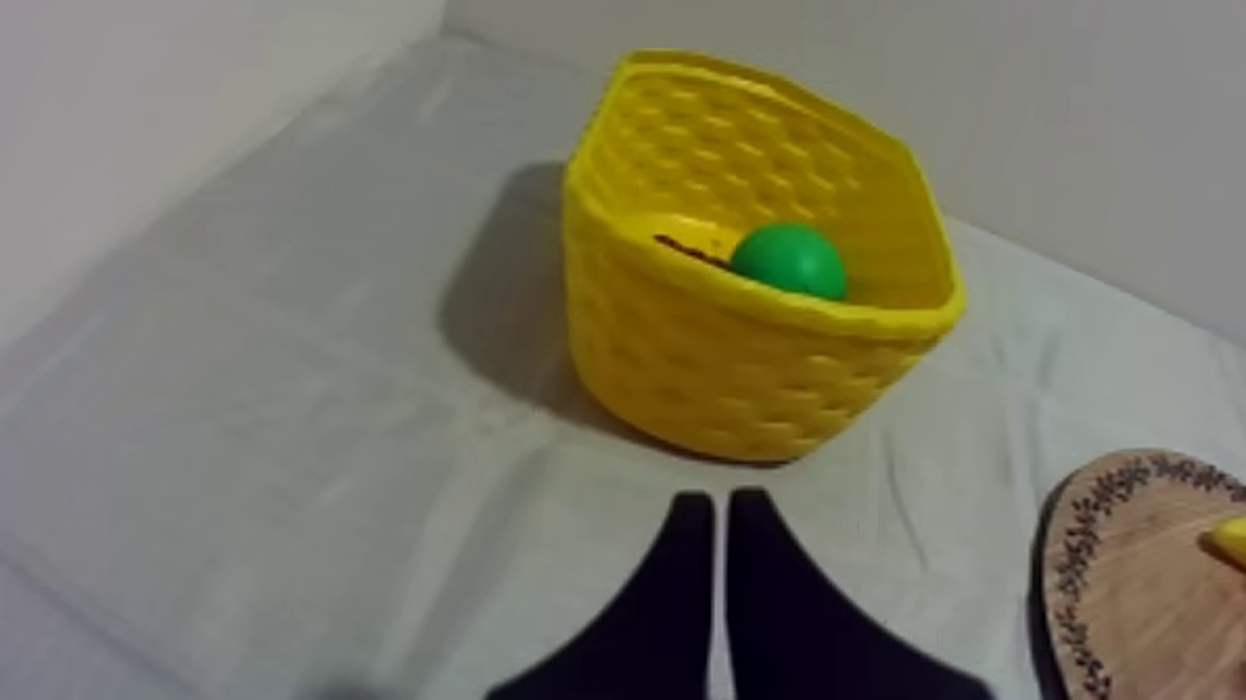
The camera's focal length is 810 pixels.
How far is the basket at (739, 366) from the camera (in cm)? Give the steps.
True span ≈ 16.2 cm
Edges: (568, 180), (916, 358)
Apparent span = √((916 − 568)² + (358 − 180)²) = 391 px
Distance from the camera = focal length × true span ÷ apparent span = 810 × 16.2 ÷ 391 = 33.6 cm
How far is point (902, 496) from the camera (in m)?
0.397
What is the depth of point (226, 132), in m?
0.454
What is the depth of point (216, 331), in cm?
35.9
